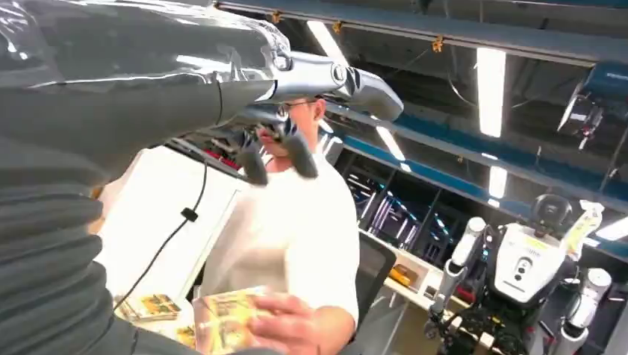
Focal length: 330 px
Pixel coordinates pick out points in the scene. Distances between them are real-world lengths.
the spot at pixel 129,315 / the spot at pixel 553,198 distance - 1.95 metres.
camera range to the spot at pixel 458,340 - 1.65 metres.
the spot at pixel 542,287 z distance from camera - 1.48 metres.
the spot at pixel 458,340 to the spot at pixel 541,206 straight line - 0.82 metres.
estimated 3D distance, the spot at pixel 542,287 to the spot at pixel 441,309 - 0.49 metres.
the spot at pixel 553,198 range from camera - 1.68 metres.
